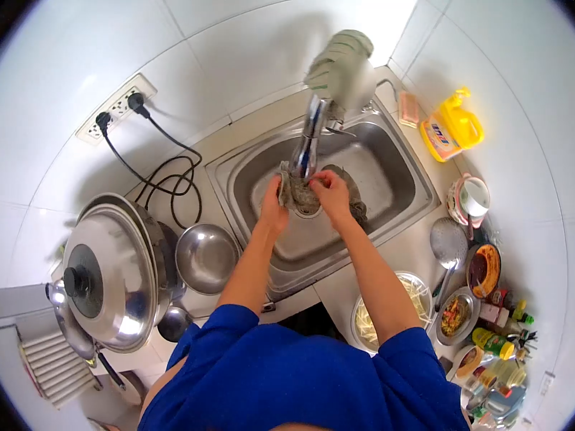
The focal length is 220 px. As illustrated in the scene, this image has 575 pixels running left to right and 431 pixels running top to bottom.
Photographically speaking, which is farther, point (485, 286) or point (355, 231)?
point (485, 286)

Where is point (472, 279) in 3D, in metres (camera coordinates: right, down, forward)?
(0.606, 0.209, 0.513)

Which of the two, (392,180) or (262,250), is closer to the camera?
(262,250)

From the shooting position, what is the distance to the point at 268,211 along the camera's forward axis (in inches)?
17.08

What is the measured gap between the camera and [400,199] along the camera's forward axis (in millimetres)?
666

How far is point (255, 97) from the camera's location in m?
0.55

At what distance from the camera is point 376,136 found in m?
0.62

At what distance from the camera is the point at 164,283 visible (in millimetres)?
364

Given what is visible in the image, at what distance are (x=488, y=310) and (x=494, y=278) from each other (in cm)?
11.2

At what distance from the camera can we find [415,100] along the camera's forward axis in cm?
56.7

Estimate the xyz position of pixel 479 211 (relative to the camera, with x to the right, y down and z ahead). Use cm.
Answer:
(52.4, -1.5, 43.4)

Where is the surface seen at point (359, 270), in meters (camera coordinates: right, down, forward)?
(0.120, 0.092, 0.349)

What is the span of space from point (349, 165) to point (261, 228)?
485 mm

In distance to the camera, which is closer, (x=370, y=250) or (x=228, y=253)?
(x=370, y=250)

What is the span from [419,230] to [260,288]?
465 mm

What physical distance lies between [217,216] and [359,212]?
454 millimetres

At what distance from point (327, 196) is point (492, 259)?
0.63 meters

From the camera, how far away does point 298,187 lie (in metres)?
0.45

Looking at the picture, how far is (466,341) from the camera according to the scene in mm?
487

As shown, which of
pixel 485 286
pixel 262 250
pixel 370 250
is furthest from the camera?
pixel 485 286

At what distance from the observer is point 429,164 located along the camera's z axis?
563mm

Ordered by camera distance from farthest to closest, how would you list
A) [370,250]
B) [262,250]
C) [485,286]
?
[485,286]
[262,250]
[370,250]

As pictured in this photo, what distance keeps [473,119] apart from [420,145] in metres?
0.21
